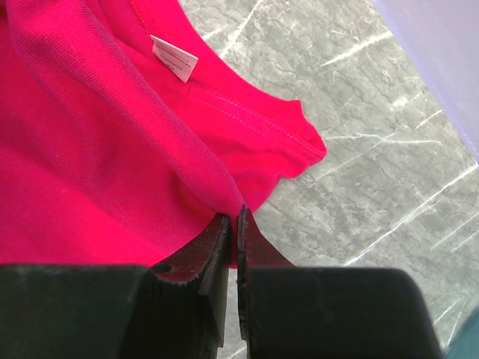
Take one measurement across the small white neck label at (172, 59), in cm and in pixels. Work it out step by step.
Physical span ≈ 2.7 cm
Opposite edges: (152, 49), (192, 70)
Span in the image = √((192 - 152)² + (70 - 49)²) = 45 px
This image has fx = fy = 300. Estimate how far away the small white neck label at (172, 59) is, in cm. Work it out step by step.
Depth = focal length × physical span / span in the image = 300 × 2.7 / 45 = 18.0 cm
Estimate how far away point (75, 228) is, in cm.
17.6
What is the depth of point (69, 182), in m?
0.164
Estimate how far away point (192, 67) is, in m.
0.176
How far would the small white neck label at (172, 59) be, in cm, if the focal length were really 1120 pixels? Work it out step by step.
Depth = focal length × physical span / span in the image = 1120 × 2.7 / 45 = 67.2 cm
